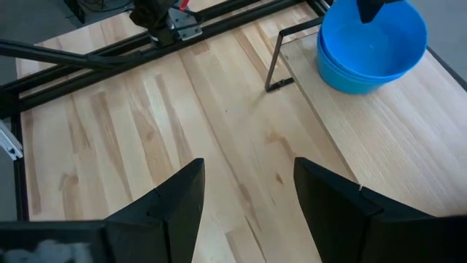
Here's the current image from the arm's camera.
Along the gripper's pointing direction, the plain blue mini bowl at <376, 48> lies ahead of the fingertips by 231 millimeters.
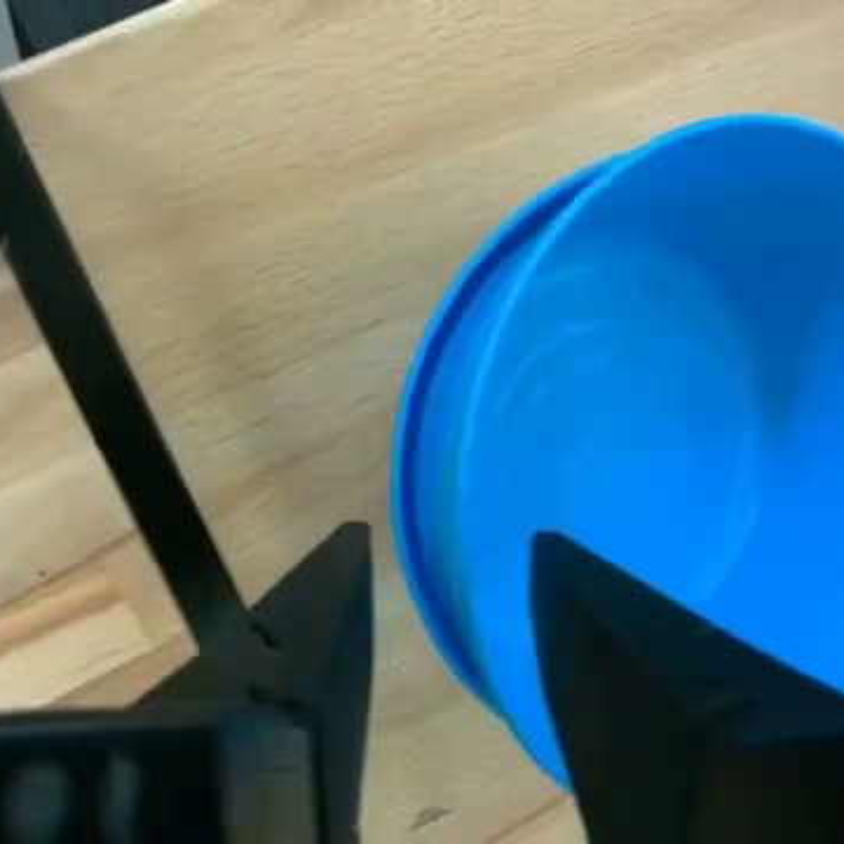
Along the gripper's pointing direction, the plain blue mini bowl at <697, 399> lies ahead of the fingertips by 59 millimeters.
